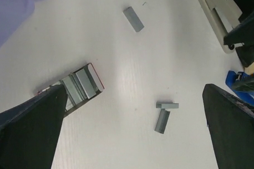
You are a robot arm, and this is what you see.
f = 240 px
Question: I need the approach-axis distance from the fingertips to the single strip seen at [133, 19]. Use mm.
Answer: 183mm.

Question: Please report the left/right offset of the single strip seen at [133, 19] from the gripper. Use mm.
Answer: Left by 2mm.

